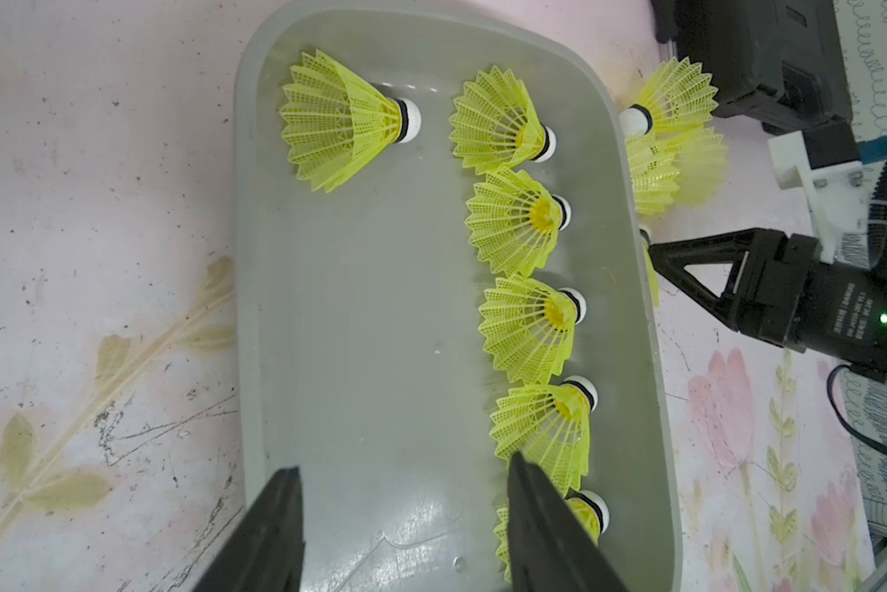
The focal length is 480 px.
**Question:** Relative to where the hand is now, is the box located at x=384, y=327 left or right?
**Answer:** Left.

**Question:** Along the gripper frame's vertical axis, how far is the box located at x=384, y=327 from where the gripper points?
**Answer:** Down by 89 mm.

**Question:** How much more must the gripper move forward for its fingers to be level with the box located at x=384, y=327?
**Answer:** 164 mm.

